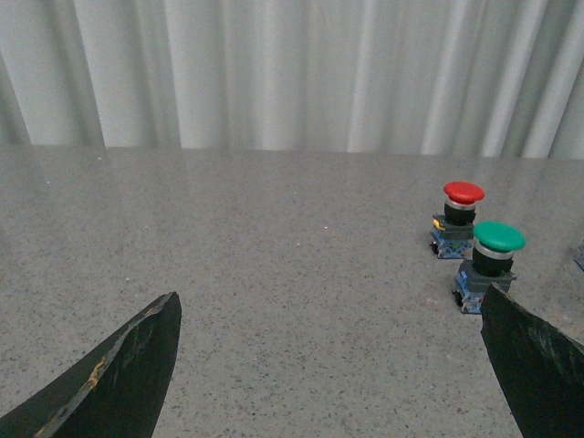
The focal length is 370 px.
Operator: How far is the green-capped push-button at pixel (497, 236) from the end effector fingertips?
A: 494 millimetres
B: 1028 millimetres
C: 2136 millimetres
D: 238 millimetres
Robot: D
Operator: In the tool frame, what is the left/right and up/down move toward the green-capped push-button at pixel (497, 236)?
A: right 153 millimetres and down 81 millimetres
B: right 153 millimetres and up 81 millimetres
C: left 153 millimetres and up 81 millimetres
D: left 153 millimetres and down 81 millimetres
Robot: A
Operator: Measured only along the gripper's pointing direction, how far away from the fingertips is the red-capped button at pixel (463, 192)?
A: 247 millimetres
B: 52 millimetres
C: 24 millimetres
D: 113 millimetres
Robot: A
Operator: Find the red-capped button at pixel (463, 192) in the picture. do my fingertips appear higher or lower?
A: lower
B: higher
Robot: A
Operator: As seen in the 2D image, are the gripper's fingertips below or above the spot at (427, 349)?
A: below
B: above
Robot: B
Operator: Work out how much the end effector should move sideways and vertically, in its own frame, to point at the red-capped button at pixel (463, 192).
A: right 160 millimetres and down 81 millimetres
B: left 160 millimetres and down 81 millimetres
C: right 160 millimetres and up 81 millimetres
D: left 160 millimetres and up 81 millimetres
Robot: A
